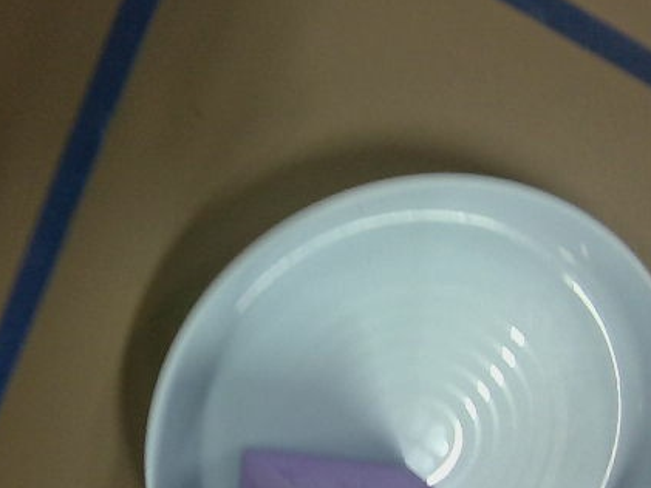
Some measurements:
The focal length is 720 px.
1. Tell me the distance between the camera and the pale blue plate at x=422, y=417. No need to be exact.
25 centimetres or so.
